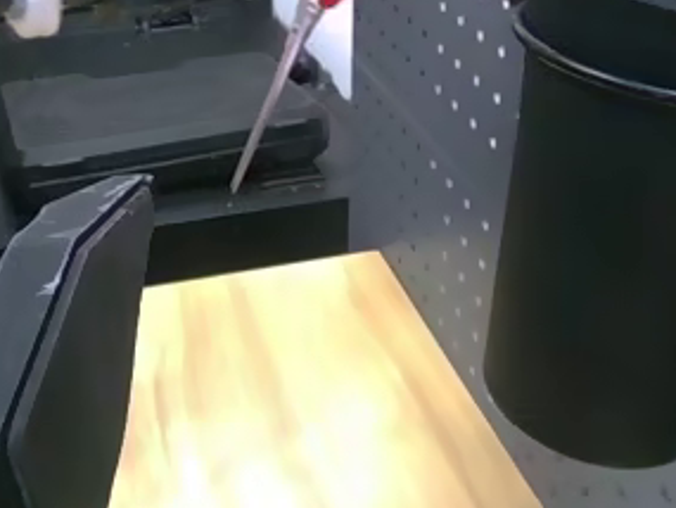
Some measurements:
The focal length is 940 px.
closer one (the spot at (x=539, y=210), the spot at (x=205, y=136)):
The spot at (x=539, y=210).
depth of the spot at (x=91, y=210):
112 mm.
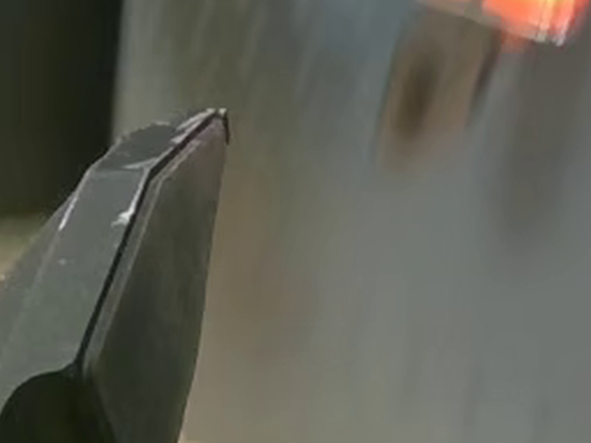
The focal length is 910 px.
closer one (the spot at (x=185, y=259), the spot at (x=520, y=259)):
The spot at (x=185, y=259).
depth of the spot at (x=430, y=190):
279 mm.
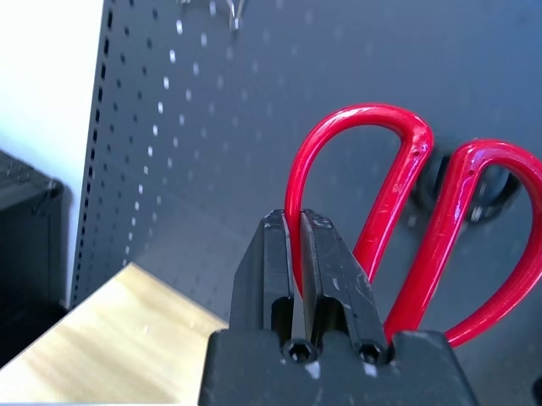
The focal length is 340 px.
closer one (the spot at (x=287, y=47), the spot at (x=450, y=235)):
The spot at (x=450, y=235).
depth of the spot at (x=349, y=300):
77 mm.
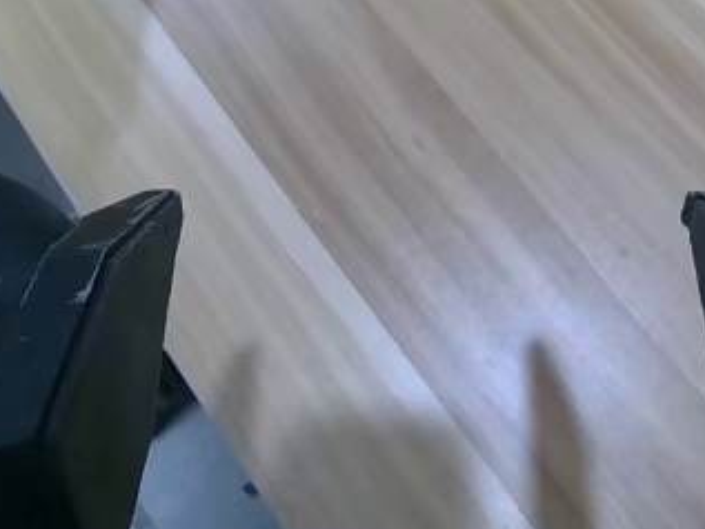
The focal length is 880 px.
depth of the spot at (x=190, y=32):
278 mm.
